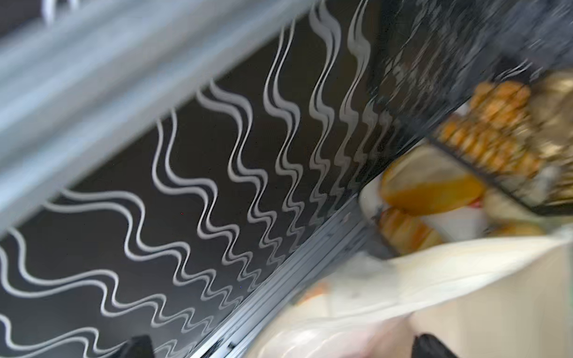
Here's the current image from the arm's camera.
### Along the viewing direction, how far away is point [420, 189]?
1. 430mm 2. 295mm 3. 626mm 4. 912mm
1. 430mm

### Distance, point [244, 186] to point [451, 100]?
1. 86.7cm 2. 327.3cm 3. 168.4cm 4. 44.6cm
4. 44.6cm

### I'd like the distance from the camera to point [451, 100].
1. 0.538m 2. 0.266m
1. 0.538m

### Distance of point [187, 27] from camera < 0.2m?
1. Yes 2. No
1. Yes

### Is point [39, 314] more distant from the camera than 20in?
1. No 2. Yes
1. No

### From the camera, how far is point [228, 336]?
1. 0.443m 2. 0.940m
1. 0.443m

